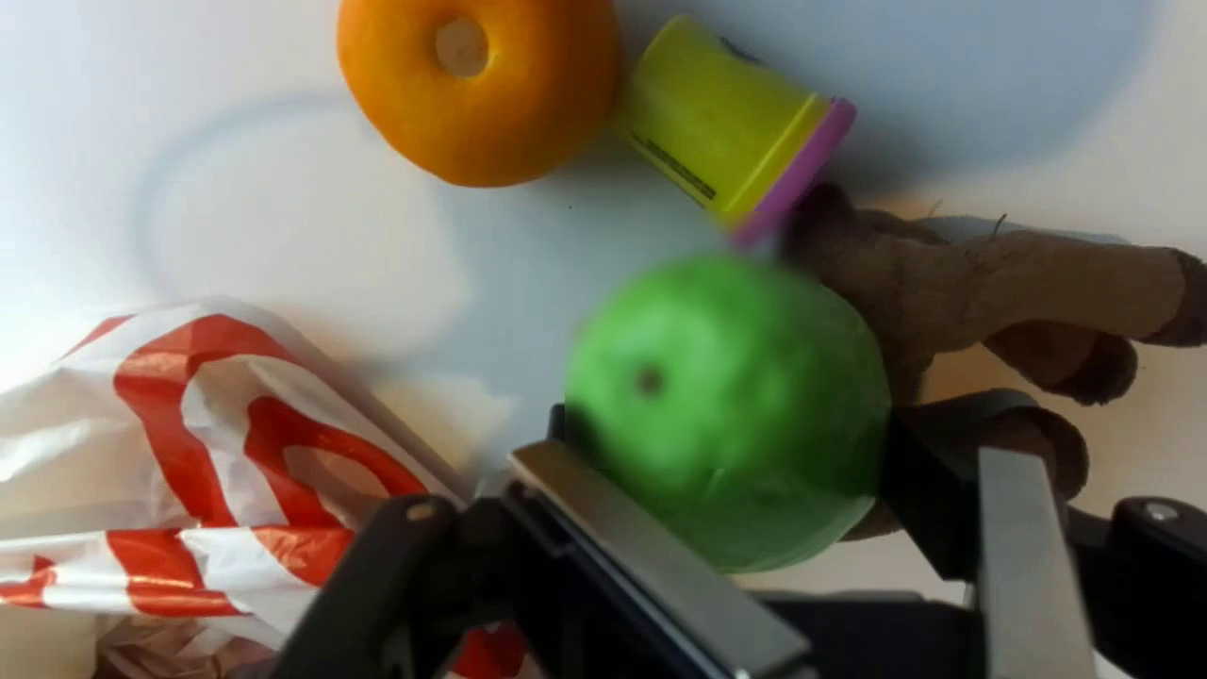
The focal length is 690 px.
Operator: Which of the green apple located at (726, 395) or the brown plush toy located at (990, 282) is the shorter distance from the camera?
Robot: The green apple
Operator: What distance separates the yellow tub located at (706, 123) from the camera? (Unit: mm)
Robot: 184 millimeters
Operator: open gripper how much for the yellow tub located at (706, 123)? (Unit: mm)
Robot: 38 millimeters
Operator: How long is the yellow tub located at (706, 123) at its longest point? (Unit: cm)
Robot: 5.7 centimeters
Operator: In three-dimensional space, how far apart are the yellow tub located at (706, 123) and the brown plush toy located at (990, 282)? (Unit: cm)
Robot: 8.2 centimeters
